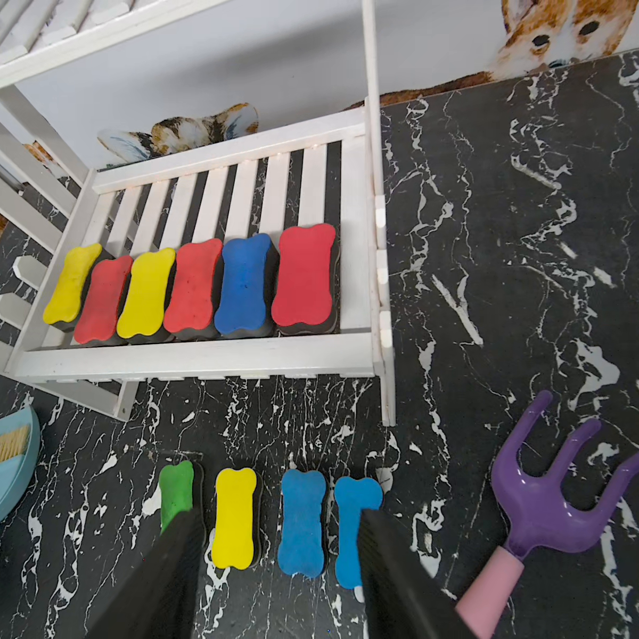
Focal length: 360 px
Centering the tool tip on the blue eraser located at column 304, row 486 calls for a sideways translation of two centimetres to the right.
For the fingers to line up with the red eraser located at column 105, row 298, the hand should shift fourteen centimetres to the left.
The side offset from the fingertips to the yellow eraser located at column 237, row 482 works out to four centimetres to the left.
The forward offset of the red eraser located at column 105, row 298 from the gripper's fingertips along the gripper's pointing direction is nineteen centimetres.
